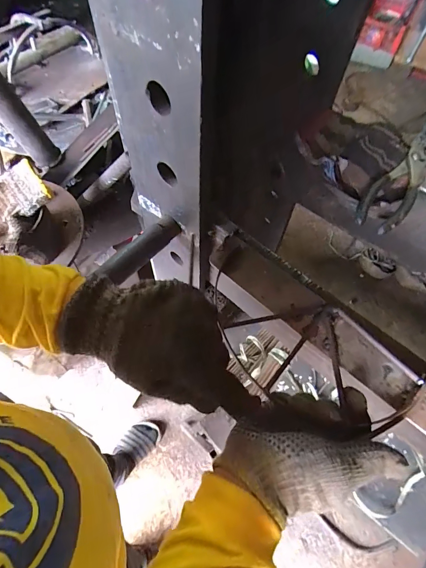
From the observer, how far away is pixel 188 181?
0.37 m

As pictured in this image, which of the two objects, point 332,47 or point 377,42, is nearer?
point 332,47

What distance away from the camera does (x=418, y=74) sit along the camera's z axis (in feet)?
6.39

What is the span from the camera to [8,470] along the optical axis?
0.24 metres

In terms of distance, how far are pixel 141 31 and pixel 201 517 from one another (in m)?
0.38

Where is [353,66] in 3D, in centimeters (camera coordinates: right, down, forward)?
(85.2, -132.7, 201.3)

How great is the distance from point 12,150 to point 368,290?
4.654 feet

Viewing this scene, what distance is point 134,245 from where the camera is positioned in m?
0.43

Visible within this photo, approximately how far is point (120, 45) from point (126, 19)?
2.6 centimetres

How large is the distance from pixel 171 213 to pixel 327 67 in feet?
1.01

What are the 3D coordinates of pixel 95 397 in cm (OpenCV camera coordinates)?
(-44.0, 42.1, 125.2)

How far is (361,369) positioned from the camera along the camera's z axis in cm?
33.8

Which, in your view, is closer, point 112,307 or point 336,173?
point 112,307

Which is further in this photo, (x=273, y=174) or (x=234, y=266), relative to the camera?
(x=273, y=174)

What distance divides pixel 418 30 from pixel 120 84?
7.503ft

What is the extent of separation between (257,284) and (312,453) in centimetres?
16.9

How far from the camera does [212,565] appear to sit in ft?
0.77

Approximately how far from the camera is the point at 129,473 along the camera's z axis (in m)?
1.09

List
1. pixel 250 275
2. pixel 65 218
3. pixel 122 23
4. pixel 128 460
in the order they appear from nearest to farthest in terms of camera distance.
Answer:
pixel 122 23 < pixel 250 275 < pixel 65 218 < pixel 128 460

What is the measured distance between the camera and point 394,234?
58.1 centimetres

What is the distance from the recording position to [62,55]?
31.40 inches

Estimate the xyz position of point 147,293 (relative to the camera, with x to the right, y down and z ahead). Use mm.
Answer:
(-60, 8, 302)

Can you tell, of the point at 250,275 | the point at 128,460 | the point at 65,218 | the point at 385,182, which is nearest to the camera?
the point at 250,275
